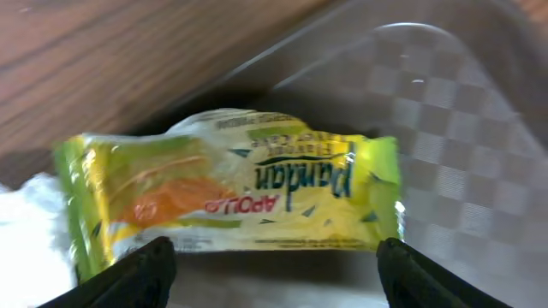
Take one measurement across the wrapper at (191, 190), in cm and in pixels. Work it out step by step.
Real size: about 12.2 cm
Opposite edges: (67, 203), (398, 169)
Size in pixels = sqrt((398 - 67)^2 + (203 - 169)^2) = 333 px
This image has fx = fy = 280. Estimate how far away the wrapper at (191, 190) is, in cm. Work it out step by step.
Distance from the camera = focal length * real size / size in pixels = 280 * 12.2 / 333 = 10.3 cm
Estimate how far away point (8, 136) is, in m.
0.137
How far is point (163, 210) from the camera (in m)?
0.103
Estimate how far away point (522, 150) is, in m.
0.117
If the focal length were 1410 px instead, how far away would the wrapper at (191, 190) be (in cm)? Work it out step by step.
Distance from the camera = focal length * real size / size in pixels = 1410 * 12.2 / 333 = 51.7 cm
